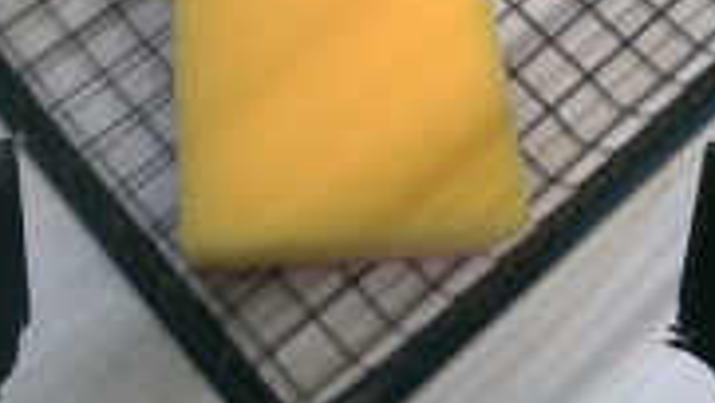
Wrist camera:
**How far is the yellow sponge @ (341,21) from where the picture was taken?**
About 6.8 inches

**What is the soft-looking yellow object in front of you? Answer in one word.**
Sponge

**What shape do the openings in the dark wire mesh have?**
The openings in the mesh are roughly square.

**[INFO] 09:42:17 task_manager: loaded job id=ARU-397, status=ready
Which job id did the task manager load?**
The task manager loaded job id ARU-397.

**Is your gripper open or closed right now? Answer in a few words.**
It is open.

**What's the depth to the spot at pixel (77,270)?**
About 7.7 inches

